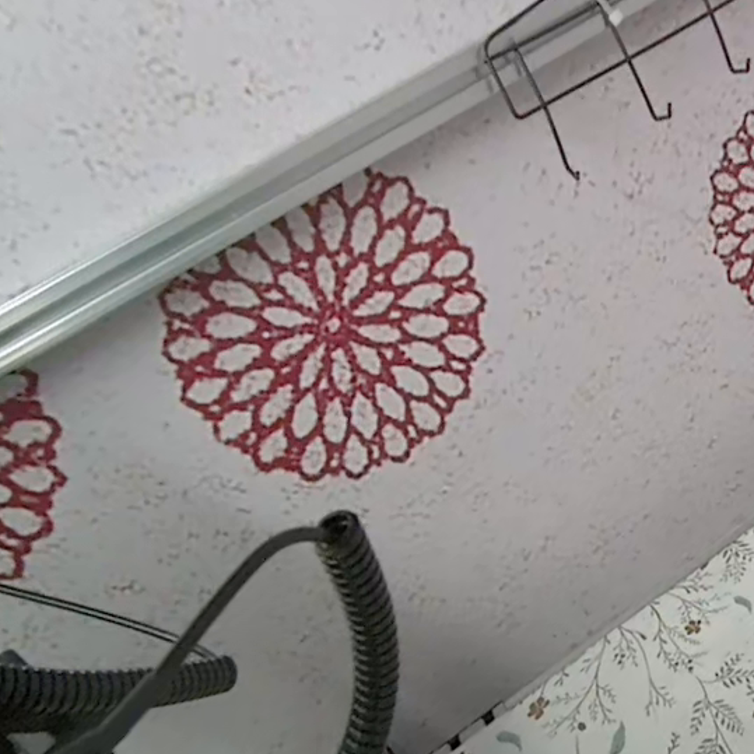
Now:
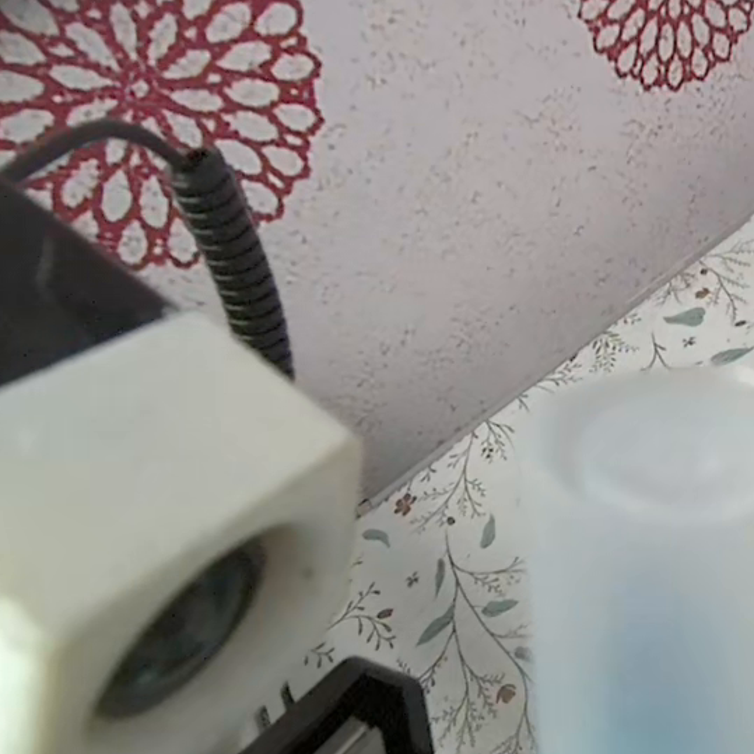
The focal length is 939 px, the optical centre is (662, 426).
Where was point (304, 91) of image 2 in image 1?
[470, 324]
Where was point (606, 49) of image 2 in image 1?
[739, 280]
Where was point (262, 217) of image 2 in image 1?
[425, 433]
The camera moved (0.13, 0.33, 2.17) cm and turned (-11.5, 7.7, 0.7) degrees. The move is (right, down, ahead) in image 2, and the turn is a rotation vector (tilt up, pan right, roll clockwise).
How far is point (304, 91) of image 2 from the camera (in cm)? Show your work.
In image 1: (470, 324)
Lens distortion: small, but non-square pixels can throw off triangulation
Estimated depth ~ 59.9 cm
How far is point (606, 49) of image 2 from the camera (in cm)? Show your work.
In image 1: (739, 280)
Lens distortion: small, but non-square pixels can throw off triangulation
Estimated depth ~ 69.4 cm
